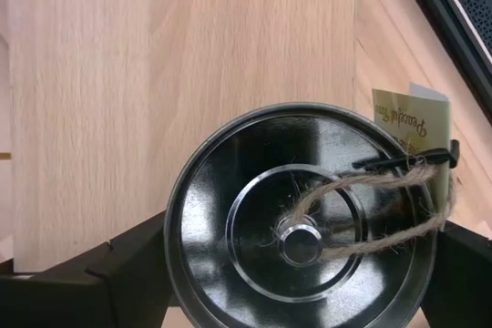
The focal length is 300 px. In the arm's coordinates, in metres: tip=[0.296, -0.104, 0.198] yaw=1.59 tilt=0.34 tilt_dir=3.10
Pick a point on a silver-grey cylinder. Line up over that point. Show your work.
Silver-grey cylinder: pixel (301, 247)
Spot straight below the gripper: (289, 216)
Offset right in the image ≈ 0.000 m
Offset up in the image ≈ -0.003 m
Image right, in the arm's axes = (cos(yaw), sin(yaw)) = (cos(1.59), sin(1.59)) = (-0.019, 1.000)
Image up, in the arm's axes = (-sin(yaw), cos(yaw)) = (-1.000, -0.019)
Move = offset right * image right + offset up * image up = 0.000 * (-0.019, 1.000) + (-0.003) * (-1.000, -0.019) = (0.003, 0.000) m
New position = tip + move = (0.296, -0.104) + (0.003, 0.000) = (0.299, -0.104) m
Length of the move = sqrt(0.003^2 + 0.000^2) = 0.003 m
Lined up before the move (within 0.02 m)? 0.003 < 0.02, so yes
